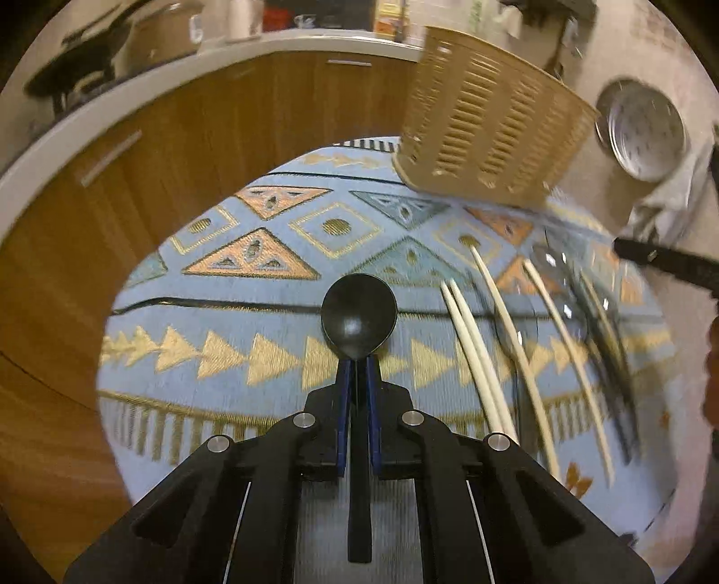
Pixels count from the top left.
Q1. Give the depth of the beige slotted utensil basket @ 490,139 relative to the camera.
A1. 7.3in.

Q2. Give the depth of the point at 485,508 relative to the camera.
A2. 2.1in.

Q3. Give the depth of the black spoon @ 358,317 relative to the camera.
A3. 5.4in.

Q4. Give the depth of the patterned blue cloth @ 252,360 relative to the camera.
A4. 5.1in.

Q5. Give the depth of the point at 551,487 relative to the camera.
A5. 1.8in.

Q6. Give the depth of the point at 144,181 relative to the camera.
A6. 13.1in.

